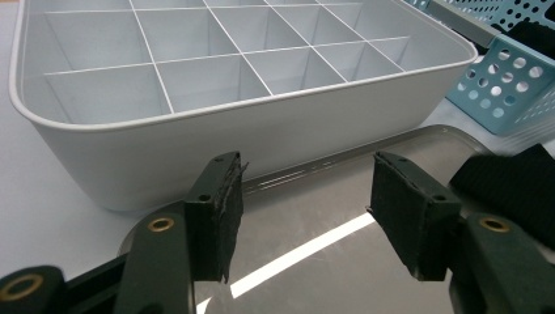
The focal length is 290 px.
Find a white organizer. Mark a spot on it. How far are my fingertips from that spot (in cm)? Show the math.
Where the fingertips would meet: pixel (302, 176), depth ≈ 11.4 cm
White organizer: pixel (216, 123), depth ≈ 13.9 cm
Ahead = object depth − fingertip depth = 13.9 − 11.4 = 2.5 cm
Right of the fingertips ≈ -4.0 cm
Down from the fingertips ≈ -2.4 cm
Distance = √(ahead² + right² + down²) = √(2.5² + (-4.0)² + (-2.4)²) = 5.3 cm
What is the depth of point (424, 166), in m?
0.242
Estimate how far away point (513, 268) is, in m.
0.053
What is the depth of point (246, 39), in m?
0.289
